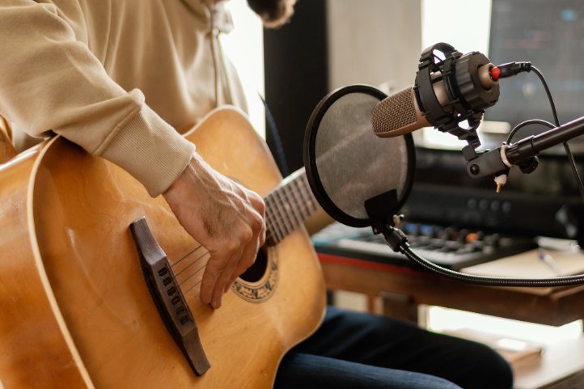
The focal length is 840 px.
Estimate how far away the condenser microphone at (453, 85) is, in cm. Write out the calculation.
Edge pixels: (373, 130), (533, 68)
True size across the line of sight ≈ 14.8 cm
Size in the image = √((533 - 373)² + (130 - 68)²) = 172 px
Distance from the camera = focal length × true size / size in the image = 840 × 14.8 / 172 = 72.3 cm
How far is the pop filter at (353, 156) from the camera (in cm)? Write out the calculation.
Edge pixels: (359, 84), (359, 227)
True size across the line of sight ≈ 15.0 cm
Size in the image = 227 - 84 = 143 px
Distance from the camera = focal length × true size / size in the image = 840 × 15.0 / 143 = 88.1 cm
